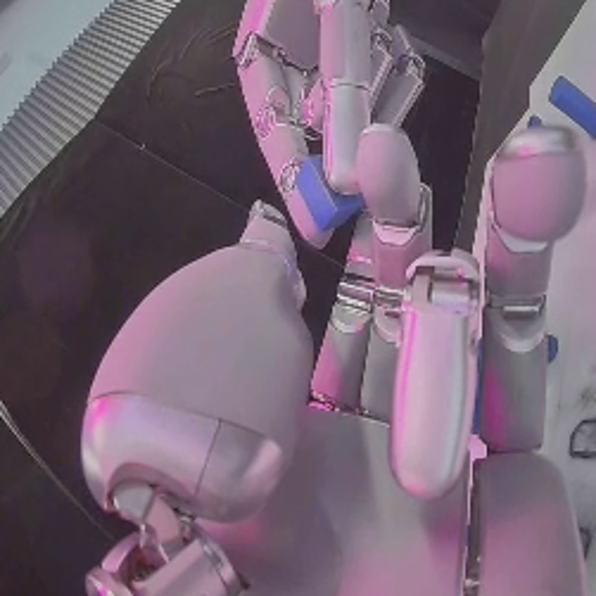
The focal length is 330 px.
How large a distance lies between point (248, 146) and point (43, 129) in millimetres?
925

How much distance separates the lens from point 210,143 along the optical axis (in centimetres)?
96.6

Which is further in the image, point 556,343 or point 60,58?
point 60,58

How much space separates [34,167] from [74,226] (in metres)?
0.404

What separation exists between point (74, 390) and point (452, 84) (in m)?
1.385

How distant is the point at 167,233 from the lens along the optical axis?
2.931 ft

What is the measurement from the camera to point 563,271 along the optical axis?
164mm

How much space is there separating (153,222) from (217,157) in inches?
10.13

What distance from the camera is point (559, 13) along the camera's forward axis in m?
0.220

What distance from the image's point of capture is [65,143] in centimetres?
99.8

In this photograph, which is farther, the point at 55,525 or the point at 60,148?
the point at 60,148

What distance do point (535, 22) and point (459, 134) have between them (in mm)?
661

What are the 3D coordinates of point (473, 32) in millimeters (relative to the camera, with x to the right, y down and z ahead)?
(631, -725, 867)

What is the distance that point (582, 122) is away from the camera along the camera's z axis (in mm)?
139

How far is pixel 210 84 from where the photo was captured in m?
1.013

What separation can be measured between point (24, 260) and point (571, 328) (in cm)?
121.9

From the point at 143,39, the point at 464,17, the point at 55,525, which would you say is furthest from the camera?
the point at 143,39

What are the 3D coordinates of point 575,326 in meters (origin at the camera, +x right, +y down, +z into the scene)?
(0.153, 0.020, 0.141)

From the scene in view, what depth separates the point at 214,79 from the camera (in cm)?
101.5

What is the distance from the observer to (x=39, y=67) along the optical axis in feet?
3.658

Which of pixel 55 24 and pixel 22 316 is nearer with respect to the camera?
pixel 22 316

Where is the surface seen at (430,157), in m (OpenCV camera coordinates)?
(0.400, -0.325, 0.871)

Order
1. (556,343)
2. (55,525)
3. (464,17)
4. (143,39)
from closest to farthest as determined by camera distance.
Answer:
1. (556,343)
2. (55,525)
3. (464,17)
4. (143,39)
